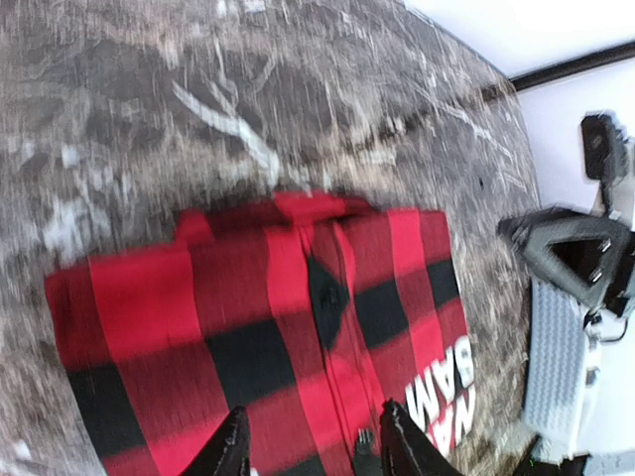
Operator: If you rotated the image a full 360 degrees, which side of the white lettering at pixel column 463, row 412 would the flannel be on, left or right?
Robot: left
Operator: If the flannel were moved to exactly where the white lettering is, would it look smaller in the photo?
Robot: yes
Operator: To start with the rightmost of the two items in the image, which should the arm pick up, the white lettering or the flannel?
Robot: the white lettering
